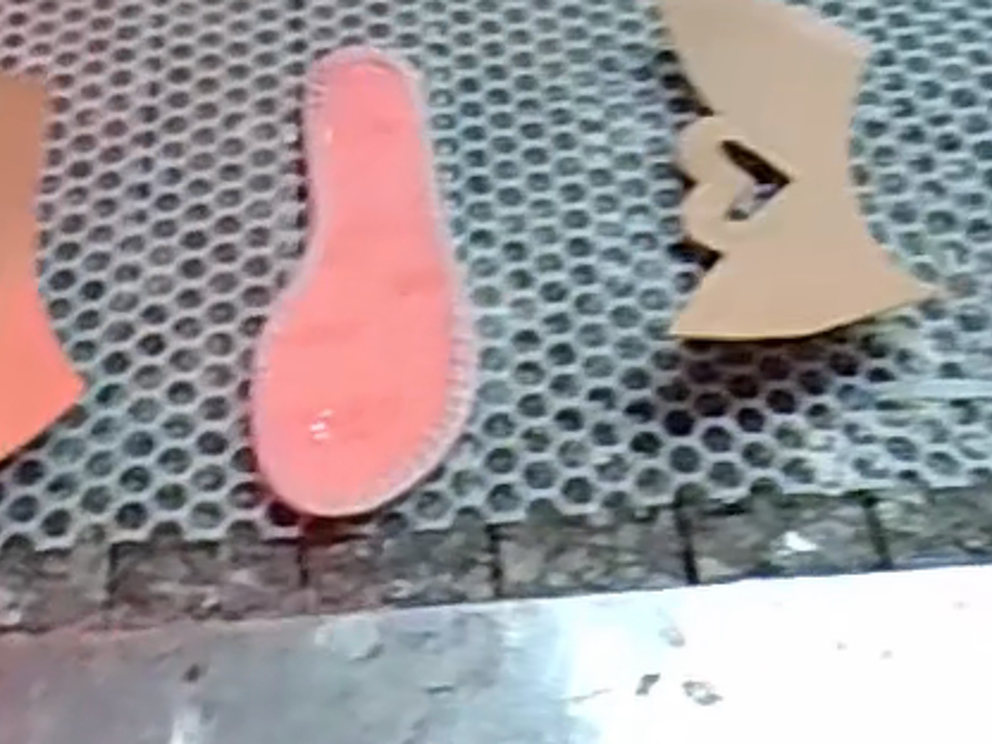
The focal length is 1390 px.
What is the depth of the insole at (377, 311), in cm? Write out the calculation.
Endpoints: (401, 59), (315, 516)
Physical size ≈ 18.5 cm
Apparent size = √((401 − 315)² + (516 − 59)²) = 465 px
Depth = focal length × physical size / apparent size = 1390 × 18.5 / 465 = 55.3 cm
